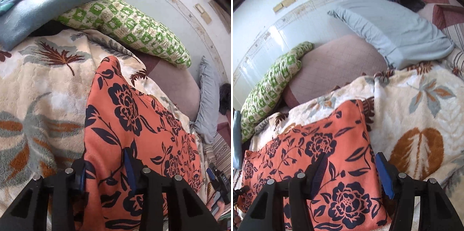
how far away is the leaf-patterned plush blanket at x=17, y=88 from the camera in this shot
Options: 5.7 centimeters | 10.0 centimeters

10.0 centimeters

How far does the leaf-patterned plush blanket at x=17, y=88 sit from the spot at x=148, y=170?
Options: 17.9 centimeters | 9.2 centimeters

17.9 centimeters

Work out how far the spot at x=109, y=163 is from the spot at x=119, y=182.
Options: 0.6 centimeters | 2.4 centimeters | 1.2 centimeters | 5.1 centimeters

2.4 centimeters

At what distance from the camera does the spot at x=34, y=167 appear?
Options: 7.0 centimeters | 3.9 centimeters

7.0 centimeters

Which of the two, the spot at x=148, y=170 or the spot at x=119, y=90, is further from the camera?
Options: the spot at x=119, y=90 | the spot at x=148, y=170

the spot at x=119, y=90

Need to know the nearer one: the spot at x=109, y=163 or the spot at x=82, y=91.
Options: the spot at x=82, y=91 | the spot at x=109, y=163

the spot at x=109, y=163

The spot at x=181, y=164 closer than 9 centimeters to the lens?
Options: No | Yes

No

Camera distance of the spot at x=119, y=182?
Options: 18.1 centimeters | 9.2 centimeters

9.2 centimeters

